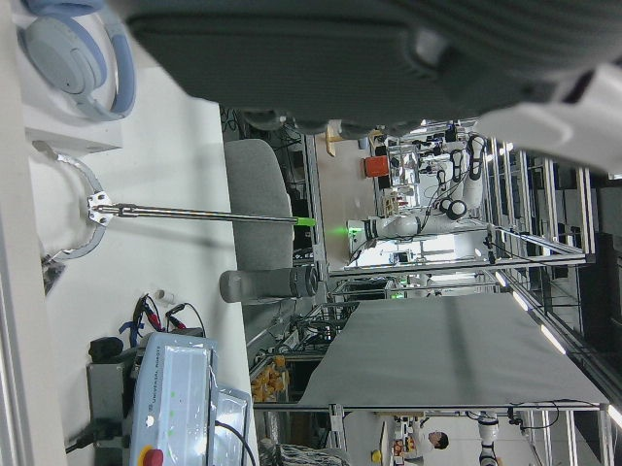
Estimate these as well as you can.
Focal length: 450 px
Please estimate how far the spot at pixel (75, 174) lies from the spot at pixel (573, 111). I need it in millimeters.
It comes to 715 millimeters.

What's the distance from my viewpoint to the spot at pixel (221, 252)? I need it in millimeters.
Around 1062 millimeters.

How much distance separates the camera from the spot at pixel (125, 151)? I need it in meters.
Roughly 0.797 meters.

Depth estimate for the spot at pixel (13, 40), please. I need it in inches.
Maybe 17.6 inches.

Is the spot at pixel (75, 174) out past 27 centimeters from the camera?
yes

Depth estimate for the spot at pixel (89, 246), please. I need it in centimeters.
It's roughly 67.1 centimeters from the lens.

